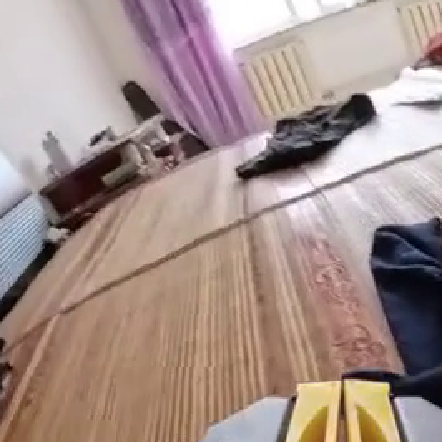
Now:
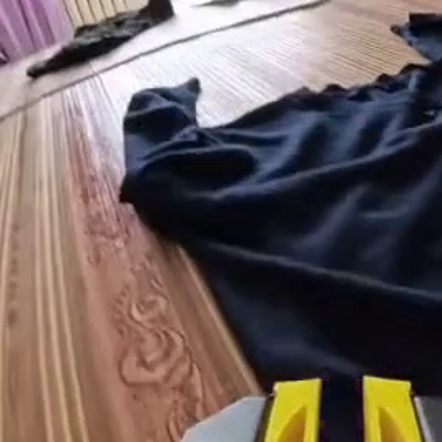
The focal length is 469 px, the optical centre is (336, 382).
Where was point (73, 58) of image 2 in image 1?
[285, 162]
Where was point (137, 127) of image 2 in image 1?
[393, 287]
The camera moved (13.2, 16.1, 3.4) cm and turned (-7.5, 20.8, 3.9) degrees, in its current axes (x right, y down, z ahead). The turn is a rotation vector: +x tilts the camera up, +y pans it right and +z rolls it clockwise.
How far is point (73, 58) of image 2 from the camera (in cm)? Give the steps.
Match in image 1: (285, 162)
Lens distortion: too large to triangulate
Depth ≈ 115.3 cm
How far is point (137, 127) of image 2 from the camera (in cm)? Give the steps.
Match in image 1: (393, 287)
Lens distortion: too large to triangulate
Depth ≈ 62.6 cm
